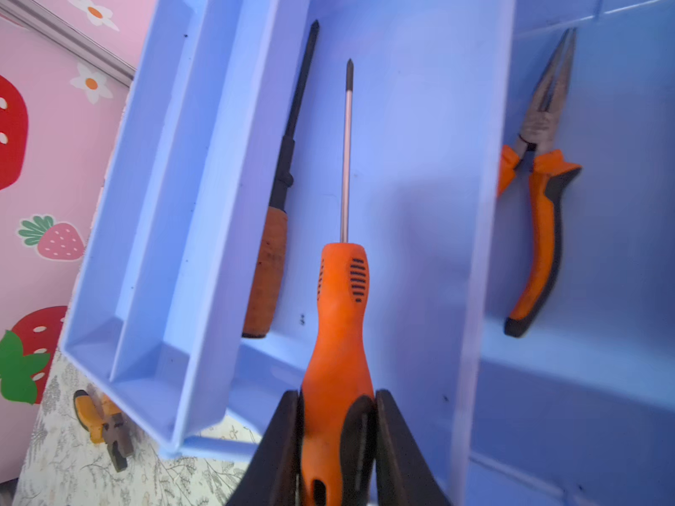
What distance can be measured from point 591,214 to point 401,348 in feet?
0.428

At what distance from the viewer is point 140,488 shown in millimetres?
311

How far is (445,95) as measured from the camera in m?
0.123

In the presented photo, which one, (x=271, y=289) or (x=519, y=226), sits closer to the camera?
(x=271, y=289)

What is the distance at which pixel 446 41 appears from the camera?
0.126 metres

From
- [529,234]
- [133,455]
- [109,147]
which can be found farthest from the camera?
[109,147]

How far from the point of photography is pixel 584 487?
13.8 cm

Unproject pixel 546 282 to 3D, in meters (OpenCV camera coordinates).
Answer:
(0.110, 0.014, 0.148)

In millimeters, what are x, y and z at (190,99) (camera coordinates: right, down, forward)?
(-78, -76, 149)

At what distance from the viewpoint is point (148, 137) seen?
0.596 feet

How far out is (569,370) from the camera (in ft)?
0.484

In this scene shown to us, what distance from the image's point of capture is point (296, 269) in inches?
6.05

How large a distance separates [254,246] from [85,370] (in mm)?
110

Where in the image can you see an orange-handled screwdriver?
(341, 315)

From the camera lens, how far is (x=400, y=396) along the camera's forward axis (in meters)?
0.116

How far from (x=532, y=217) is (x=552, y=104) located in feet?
0.194

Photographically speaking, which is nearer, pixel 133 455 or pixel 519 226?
pixel 519 226

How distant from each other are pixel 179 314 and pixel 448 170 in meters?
0.142
